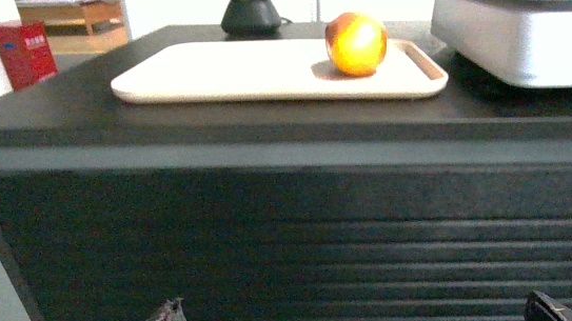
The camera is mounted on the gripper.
the scale at (558, 27) depth value ... 305 mm
the scale at (558, 27) offset from gripper (L/R) ... 169 mm right
vertical aim offset for the scale at (558, 27), gripper frame ... 30 mm up
